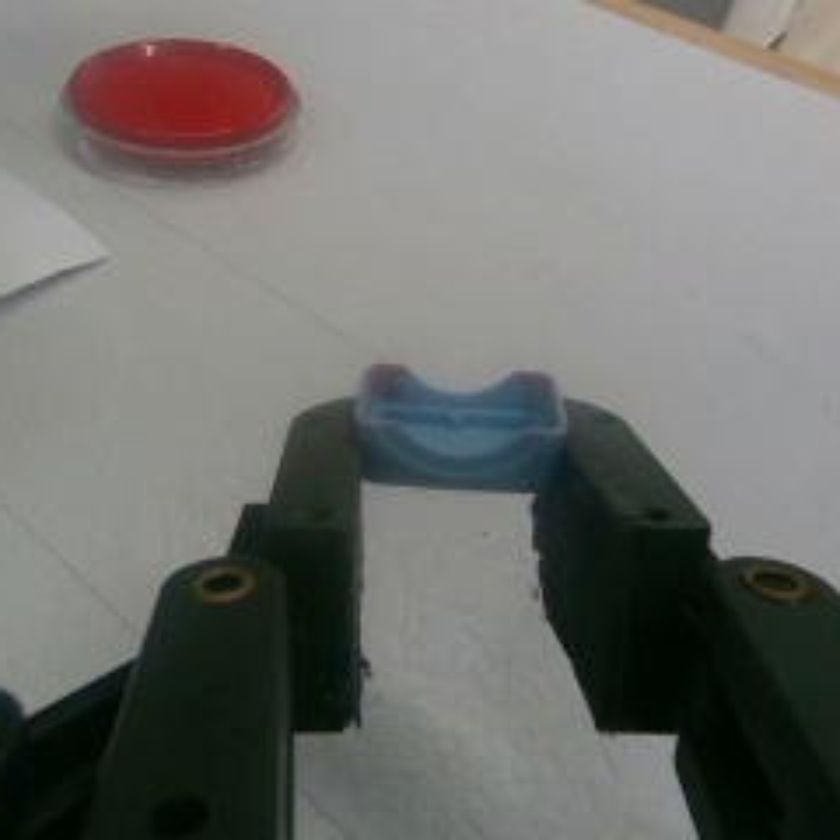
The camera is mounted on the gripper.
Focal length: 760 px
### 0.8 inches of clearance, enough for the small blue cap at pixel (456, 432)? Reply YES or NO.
YES

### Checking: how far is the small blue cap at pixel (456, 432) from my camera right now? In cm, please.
8.2

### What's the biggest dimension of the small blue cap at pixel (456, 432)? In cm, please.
2.2

